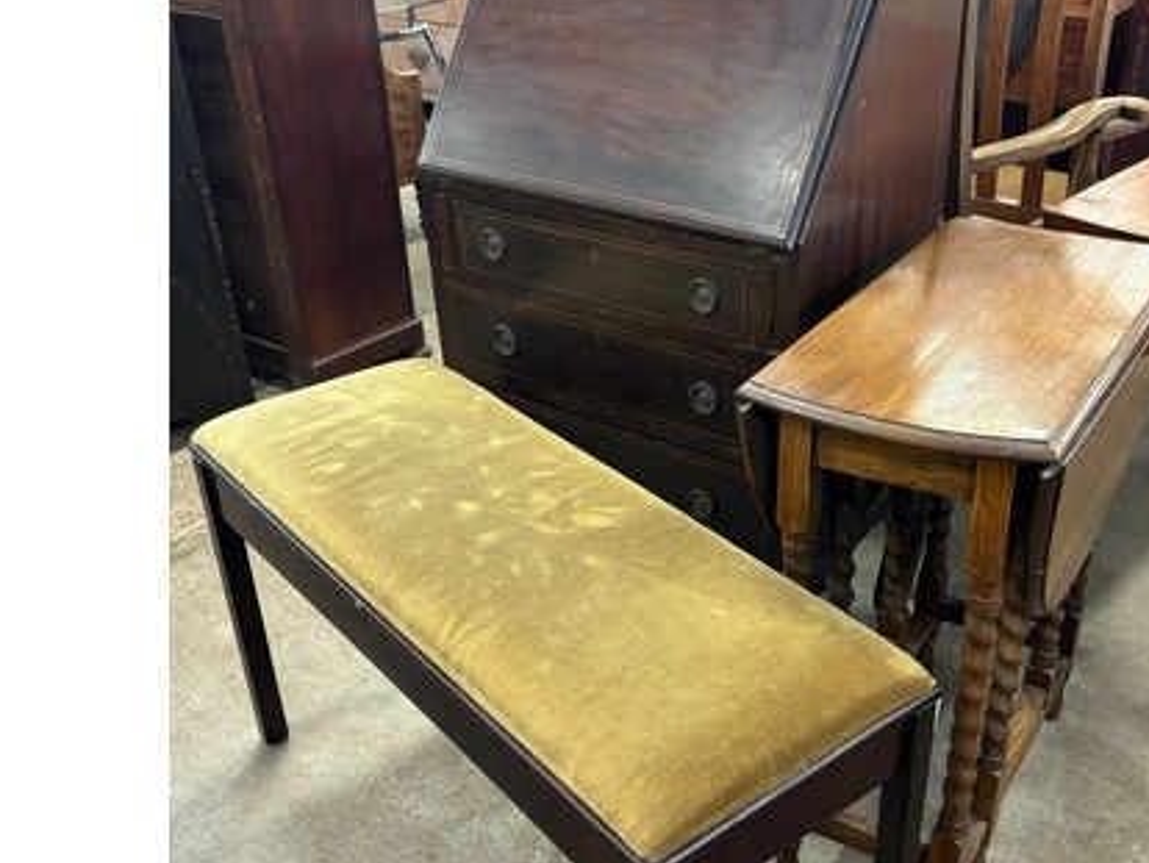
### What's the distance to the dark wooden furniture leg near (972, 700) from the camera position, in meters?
2.40 m

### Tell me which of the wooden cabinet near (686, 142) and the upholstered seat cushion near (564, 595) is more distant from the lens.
the wooden cabinet

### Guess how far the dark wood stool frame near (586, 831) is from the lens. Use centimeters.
204 cm

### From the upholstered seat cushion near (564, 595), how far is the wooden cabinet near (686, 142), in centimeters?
73 cm

